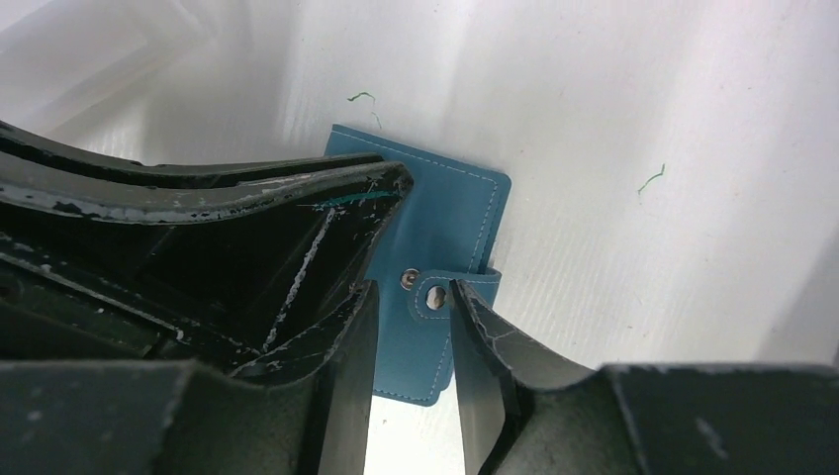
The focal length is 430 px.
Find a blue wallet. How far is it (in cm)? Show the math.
Location: (438, 237)
Endpoints: (391, 397), (420, 151)
Size in the image = sqrt((420 - 391)**2 + (397 - 151)**2) = 248 px
Actual size ~ 10.6 cm
Depth = focal length * actual size / size in the image = 430 * 10.6 / 248 = 18.4 cm
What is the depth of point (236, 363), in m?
0.107
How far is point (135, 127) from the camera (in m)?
0.174
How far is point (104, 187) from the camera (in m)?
0.090
